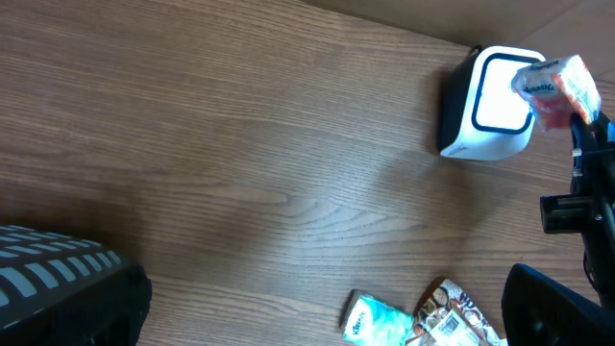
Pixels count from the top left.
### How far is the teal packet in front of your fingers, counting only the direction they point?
6.9 inches

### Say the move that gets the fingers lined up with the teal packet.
Right by 3.1 inches, then down by 9.7 inches

